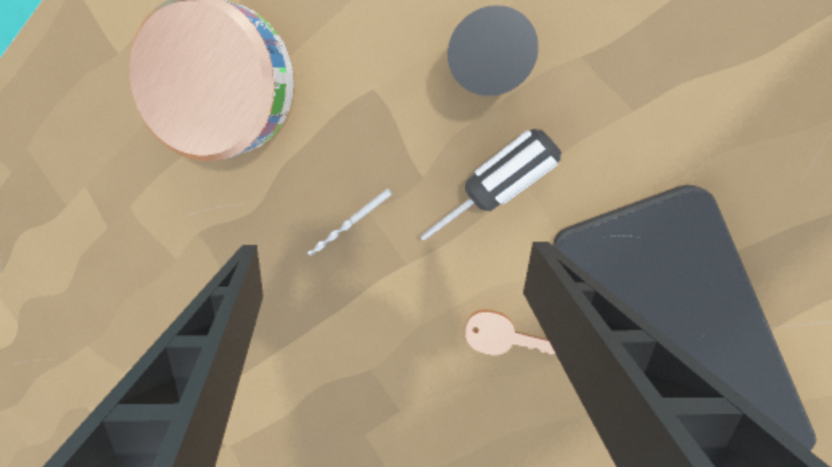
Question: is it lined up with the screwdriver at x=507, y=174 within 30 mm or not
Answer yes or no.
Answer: no

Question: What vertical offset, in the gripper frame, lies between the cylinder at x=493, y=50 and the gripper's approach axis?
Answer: 45 mm up relative to the gripper axis.

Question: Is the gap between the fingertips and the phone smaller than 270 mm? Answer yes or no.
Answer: yes

